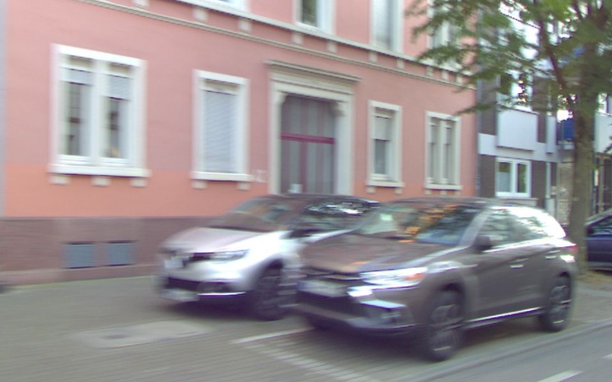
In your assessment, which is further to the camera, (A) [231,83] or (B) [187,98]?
(A) [231,83]

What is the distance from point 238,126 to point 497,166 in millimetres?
11047

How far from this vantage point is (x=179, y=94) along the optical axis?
503 inches

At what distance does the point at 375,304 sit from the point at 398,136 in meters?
12.1

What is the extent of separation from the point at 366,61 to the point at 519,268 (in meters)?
10.00

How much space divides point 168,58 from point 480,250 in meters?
7.33

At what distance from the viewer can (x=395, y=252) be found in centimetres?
697

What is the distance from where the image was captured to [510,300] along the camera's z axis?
805cm

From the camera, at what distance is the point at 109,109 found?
46.0 ft

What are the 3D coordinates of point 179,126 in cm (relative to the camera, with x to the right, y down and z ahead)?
(-241, -117, 1279)

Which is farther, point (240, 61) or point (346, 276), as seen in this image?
point (240, 61)

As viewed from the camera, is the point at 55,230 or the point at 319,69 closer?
the point at 55,230

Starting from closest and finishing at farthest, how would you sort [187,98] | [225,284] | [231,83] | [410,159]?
[225,284], [187,98], [231,83], [410,159]

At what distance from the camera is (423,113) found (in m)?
19.2

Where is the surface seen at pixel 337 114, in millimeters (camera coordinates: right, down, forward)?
(724, -1808, 17065)

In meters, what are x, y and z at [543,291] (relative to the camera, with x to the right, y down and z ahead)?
(2.77, 1.15, 8.62)

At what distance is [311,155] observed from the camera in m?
17.6

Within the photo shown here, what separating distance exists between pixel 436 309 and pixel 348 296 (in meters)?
0.84

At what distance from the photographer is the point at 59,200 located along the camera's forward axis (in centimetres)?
1083

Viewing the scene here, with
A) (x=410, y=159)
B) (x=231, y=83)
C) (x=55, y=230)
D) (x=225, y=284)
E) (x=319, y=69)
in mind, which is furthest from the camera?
(x=410, y=159)

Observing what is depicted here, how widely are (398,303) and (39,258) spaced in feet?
21.1

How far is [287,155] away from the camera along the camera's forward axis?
1545cm

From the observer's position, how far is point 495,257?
7709 millimetres
